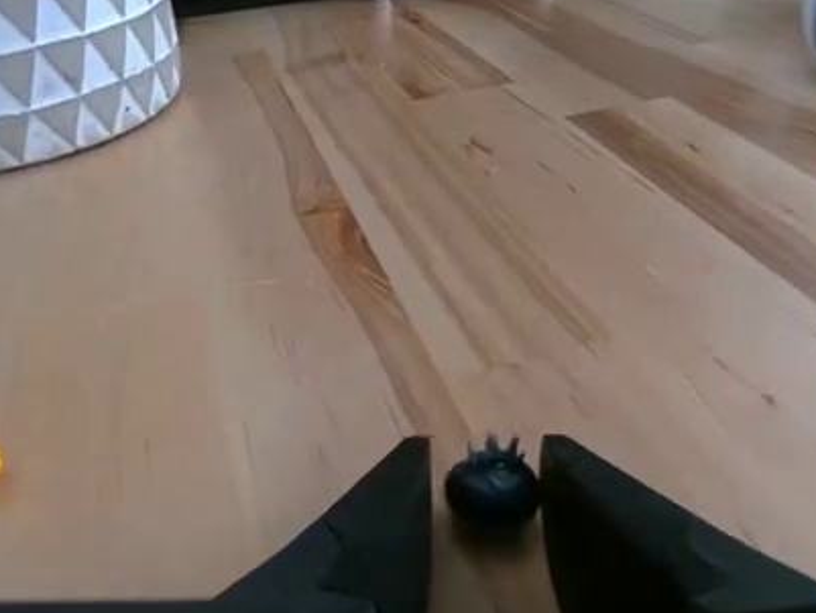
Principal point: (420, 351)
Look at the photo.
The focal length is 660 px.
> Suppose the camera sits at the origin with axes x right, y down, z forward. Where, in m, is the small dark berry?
0.009, 0.020, 0.101
